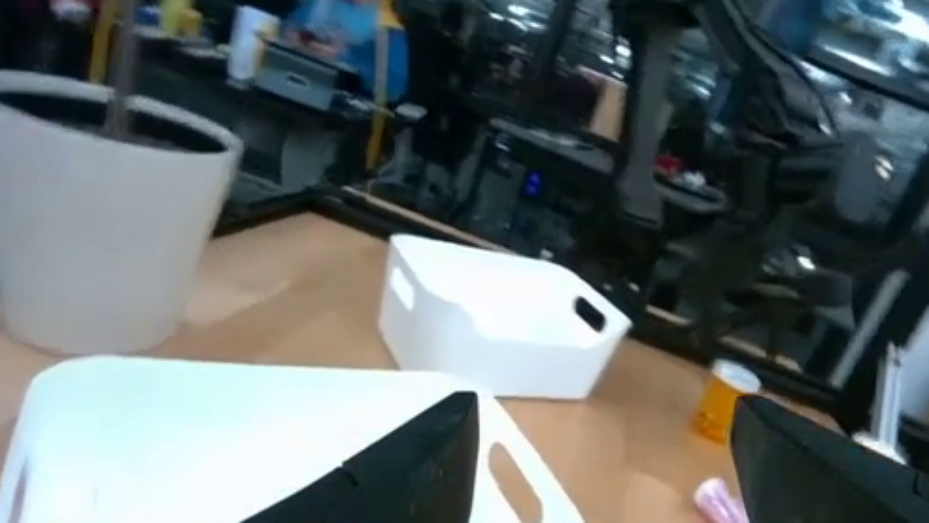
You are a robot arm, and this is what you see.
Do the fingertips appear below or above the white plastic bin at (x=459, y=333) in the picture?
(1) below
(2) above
1
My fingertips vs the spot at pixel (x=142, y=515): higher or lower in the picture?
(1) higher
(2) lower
1
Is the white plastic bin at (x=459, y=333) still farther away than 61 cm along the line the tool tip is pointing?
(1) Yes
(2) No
2
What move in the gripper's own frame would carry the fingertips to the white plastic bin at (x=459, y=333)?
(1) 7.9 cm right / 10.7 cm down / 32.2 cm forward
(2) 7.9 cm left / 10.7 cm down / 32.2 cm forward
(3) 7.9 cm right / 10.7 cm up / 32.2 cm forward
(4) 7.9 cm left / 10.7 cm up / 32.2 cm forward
2
